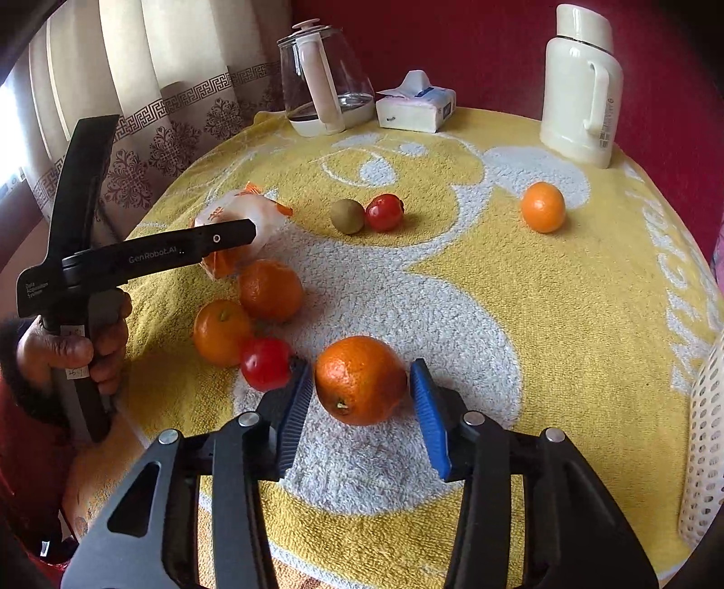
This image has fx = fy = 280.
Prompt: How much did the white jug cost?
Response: Can't tell from the photo.

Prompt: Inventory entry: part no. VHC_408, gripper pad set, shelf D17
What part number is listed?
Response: The part number listed is VHC_408.

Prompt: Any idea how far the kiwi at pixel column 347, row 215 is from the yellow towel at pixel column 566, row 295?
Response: about 166 millimetres

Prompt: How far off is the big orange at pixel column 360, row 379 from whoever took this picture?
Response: about 103 millimetres

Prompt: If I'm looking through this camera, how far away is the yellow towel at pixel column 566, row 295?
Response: about 146 millimetres

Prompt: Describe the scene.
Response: A table covered with a yellow and white towel-like cloth holds several round orange and red fruits, with a glass pitcher, a tissue box and a white jug at the back. Black gripper jaws with blue pads are around an orange fruit in front, and a hand on the left holds another black device. A patterned curtain and a dark red wall are behind.

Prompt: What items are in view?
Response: Fruits, glass pitcher, tissue box, white jug, curtain, grippers

